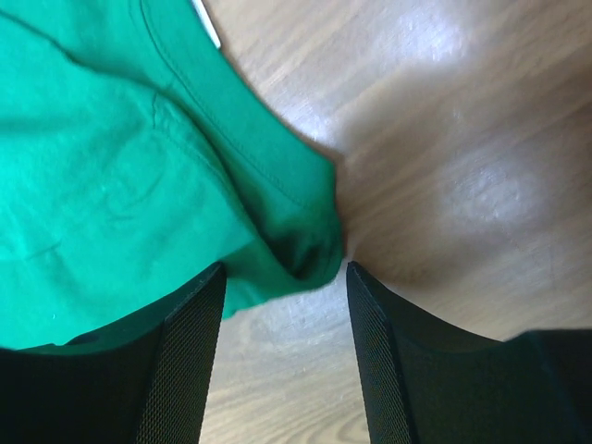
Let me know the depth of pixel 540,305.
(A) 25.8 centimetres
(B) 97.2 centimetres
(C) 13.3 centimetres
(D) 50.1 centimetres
C
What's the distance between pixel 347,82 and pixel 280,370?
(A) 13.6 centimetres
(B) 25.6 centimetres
A
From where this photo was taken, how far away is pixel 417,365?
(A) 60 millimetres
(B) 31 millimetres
A
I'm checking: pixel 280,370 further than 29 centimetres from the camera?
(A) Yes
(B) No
B
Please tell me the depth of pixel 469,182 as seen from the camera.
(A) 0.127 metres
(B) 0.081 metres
A
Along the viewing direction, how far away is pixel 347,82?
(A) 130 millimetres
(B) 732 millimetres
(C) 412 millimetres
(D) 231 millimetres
A
